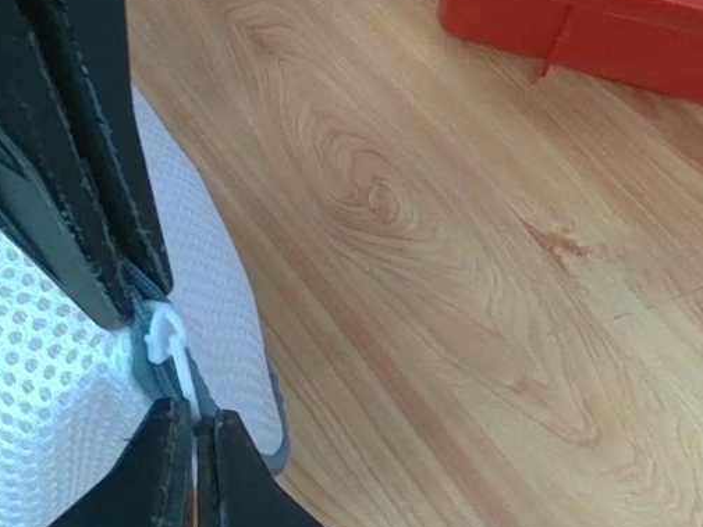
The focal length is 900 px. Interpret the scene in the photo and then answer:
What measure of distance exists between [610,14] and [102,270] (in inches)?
8.83

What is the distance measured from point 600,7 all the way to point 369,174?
97mm

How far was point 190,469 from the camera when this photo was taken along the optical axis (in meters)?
0.11

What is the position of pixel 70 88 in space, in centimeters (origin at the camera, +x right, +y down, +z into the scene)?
(-4.1, -2.5, 12.7)

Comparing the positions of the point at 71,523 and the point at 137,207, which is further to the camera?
the point at 137,207

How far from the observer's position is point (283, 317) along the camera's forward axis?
0.33 m

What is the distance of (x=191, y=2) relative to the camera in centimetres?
35.9

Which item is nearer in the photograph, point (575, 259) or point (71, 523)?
point (71, 523)

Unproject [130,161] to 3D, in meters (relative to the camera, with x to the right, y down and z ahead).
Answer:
(-0.035, -0.016, 0.139)

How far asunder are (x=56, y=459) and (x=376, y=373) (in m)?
0.17

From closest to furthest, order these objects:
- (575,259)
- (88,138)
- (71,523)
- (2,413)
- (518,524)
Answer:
(71,523)
(88,138)
(2,413)
(518,524)
(575,259)

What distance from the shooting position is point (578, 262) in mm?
336

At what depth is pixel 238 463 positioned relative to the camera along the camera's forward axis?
0.11 metres

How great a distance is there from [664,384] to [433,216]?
98mm

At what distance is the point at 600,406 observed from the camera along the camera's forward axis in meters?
0.32

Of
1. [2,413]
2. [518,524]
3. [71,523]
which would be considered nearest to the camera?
[71,523]

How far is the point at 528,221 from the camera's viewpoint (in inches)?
13.37

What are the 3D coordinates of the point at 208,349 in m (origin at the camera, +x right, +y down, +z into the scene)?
(-0.030, 0.018, 0.187)

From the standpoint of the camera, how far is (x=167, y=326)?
0.505ft

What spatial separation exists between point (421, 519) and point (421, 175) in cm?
12.4

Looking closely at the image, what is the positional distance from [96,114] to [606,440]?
0.789 ft

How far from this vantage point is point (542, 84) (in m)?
0.35

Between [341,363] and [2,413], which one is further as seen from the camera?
[341,363]
